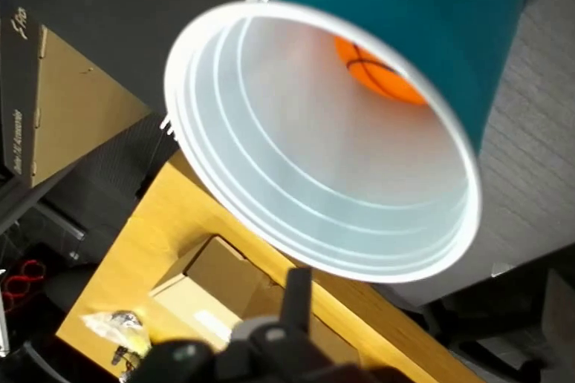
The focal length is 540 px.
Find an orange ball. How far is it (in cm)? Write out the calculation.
Pixel: (377, 73)
Edges: (335, 47), (416, 105)
Size in the image = √((416 - 335)² + (105 - 47)²) = 100 px
True size ≈ 3.9 cm
Distance from the camera = focal length × true size / size in the image = 540 × 3.9 / 100 = 21.1 cm
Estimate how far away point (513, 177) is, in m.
0.285
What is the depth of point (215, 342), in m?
0.464
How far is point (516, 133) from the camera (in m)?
0.264
